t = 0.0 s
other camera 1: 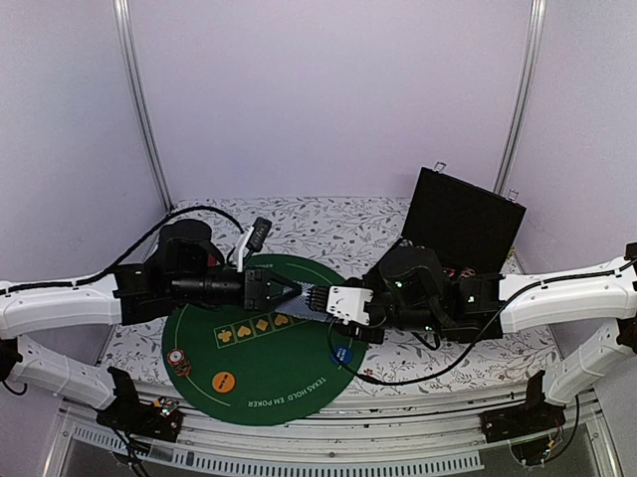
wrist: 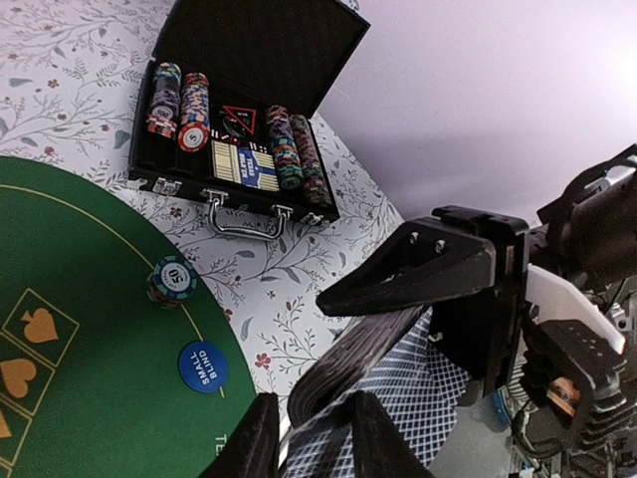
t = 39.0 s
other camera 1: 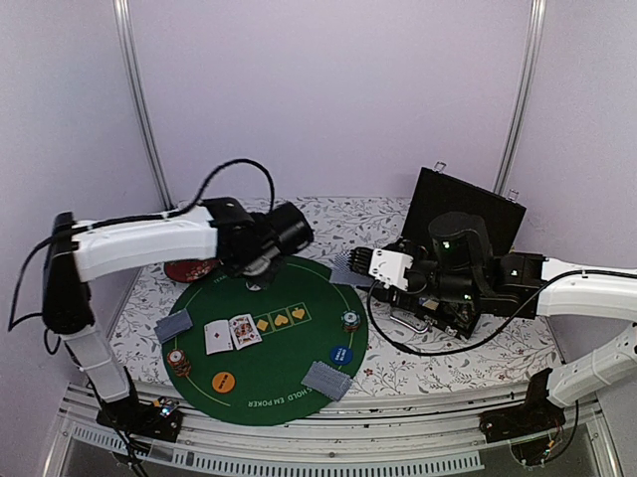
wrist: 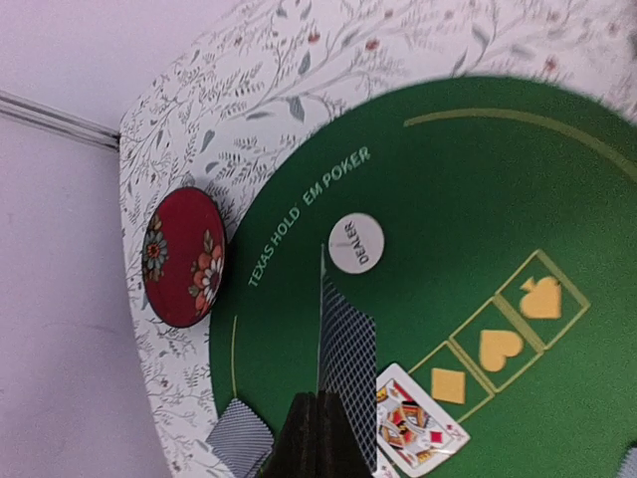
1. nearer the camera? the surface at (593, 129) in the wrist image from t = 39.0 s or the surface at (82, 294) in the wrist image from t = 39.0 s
the surface at (593, 129) in the wrist image from t = 39.0 s
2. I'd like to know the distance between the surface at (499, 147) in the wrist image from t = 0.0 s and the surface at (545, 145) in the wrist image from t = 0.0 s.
10 cm
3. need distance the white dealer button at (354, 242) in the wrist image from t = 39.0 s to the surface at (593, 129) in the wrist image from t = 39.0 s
21 cm
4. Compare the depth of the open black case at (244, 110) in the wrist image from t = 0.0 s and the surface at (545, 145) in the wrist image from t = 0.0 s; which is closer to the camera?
the open black case at (244, 110) in the wrist image from t = 0.0 s
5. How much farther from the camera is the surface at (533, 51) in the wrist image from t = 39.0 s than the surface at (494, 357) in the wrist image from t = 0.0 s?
6 cm
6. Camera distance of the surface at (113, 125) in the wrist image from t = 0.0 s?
34 cm
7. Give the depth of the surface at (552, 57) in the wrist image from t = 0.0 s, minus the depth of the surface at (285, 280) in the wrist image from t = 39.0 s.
17 cm
